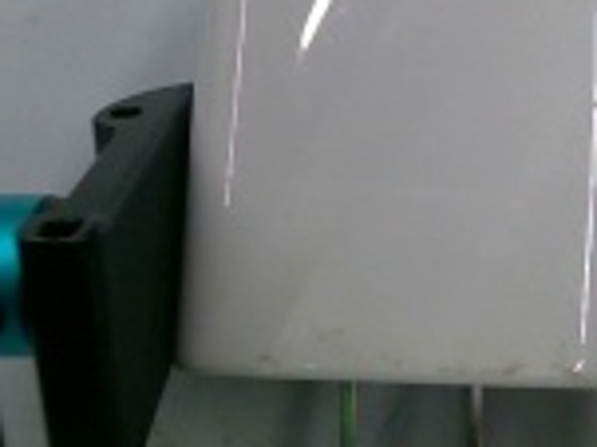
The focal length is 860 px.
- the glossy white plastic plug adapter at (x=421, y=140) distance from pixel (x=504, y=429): 4.1 centimeters
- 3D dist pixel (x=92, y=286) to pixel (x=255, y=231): 1.8 centimeters
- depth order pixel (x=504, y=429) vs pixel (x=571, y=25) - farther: pixel (x=504, y=429)
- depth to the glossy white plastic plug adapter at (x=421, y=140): 8.0 centimeters
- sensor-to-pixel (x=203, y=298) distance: 8.3 centimeters
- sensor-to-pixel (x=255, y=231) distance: 8.2 centimeters
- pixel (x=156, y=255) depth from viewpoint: 8.1 centimeters
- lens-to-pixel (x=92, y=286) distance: 6.9 centimeters
